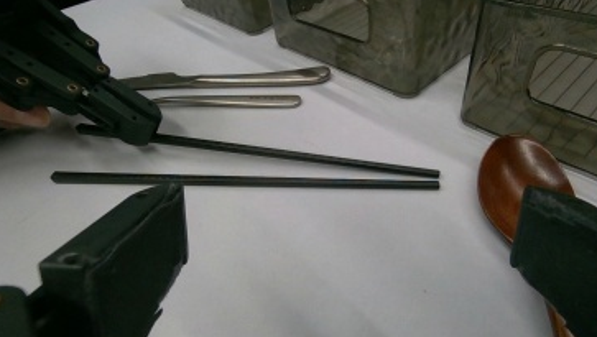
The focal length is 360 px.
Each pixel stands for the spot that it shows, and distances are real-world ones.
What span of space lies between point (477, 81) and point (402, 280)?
120 mm

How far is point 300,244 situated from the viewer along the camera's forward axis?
0.177m

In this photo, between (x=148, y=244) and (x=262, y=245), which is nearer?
(x=148, y=244)

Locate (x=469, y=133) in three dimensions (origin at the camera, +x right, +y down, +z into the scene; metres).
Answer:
(0.103, -0.021, 0.210)

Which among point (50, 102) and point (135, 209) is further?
point (50, 102)

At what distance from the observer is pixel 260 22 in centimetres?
34.7

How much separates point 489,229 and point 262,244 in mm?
109

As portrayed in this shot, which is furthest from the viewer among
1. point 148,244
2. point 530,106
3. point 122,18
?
point 122,18

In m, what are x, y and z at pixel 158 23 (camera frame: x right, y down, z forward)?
(-0.158, -0.164, 0.409)

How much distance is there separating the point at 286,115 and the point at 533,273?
193 mm

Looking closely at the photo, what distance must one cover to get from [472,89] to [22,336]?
21.6 centimetres

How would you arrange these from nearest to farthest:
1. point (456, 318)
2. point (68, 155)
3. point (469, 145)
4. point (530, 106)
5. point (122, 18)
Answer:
point (456, 318), point (530, 106), point (469, 145), point (68, 155), point (122, 18)

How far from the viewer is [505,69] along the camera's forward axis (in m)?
0.180

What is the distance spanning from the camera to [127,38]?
15.54 inches

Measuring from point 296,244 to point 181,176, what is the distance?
0.090 metres

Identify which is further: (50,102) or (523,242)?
(50,102)

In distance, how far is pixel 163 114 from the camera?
0.279 m

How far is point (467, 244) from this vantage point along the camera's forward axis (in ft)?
0.527

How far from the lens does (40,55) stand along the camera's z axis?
23.0cm

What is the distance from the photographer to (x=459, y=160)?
19.7 cm

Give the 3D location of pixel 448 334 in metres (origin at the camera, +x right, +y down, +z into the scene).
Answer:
(0.058, 0.065, 0.136)

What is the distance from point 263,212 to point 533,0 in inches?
8.32

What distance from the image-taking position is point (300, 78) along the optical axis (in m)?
0.274
